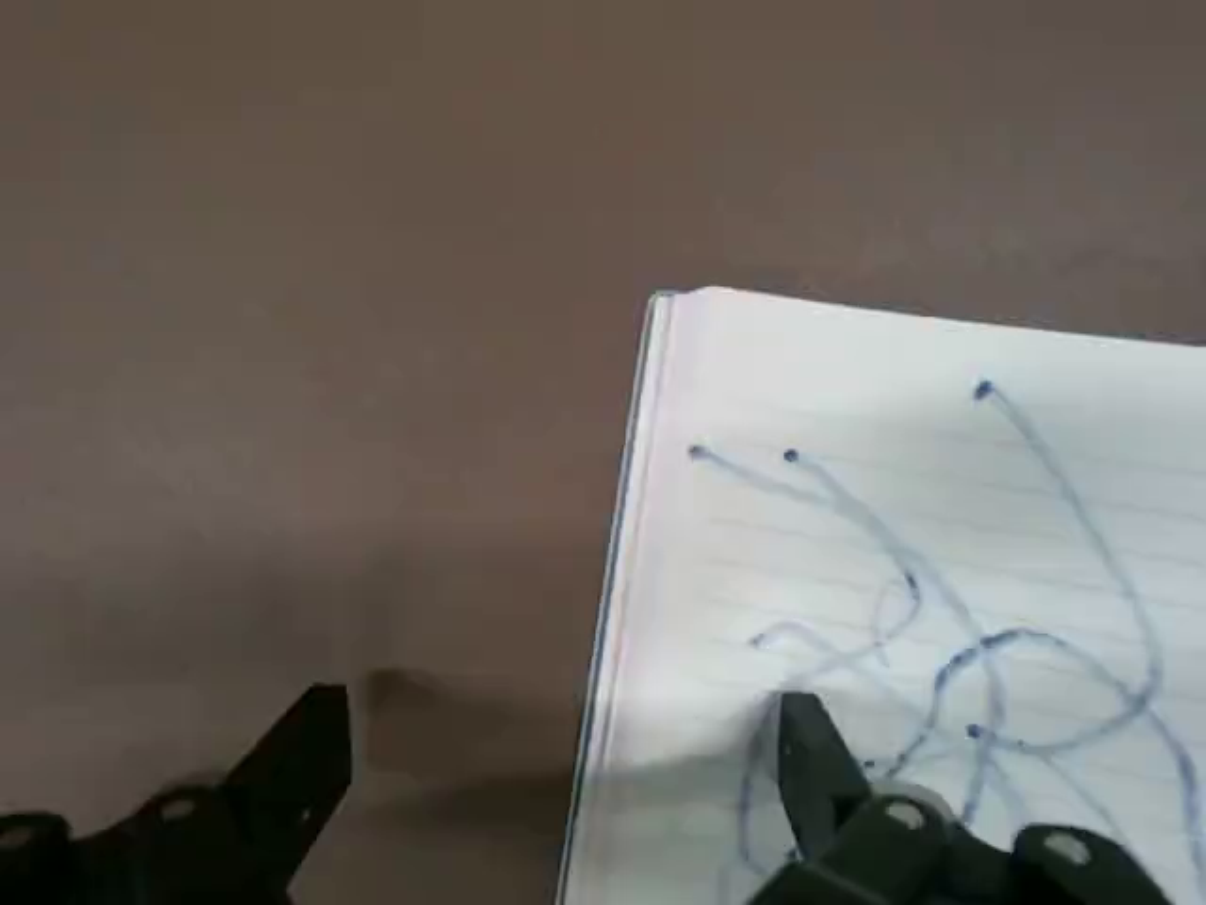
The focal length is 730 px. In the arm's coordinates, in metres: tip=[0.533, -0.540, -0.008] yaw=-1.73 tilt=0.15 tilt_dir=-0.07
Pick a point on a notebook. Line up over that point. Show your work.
Notebook: pixel (931, 523)
Going straight down, the gripper lands at: (567, 700)
Error right in the image ≈ 0.073 m
Error up in the image ≈ 0.039 m
Image right, in the arm's axes = (cos(yaw), sin(yaw)) = (cos(-1.73), sin(-1.73)) = (-0.159, -0.987)
Image up, in the arm's axes = (-sin(yaw), cos(yaw)) = (0.987, -0.159)
Move = error right × image right + error up × image up = 0.073 × (-0.159, -0.987) + 0.039 × (0.987, -0.159) = (0.027, -0.078) m
Goal = tip + move = (0.533, -0.540) + (0.027, -0.078) = (0.560, -0.618) m
Length of the move = √(0.027² + (-0.078)²) = 0.083 m
Already lined up (within 0.02 m)? 0.083 ≥ 0.02, so no
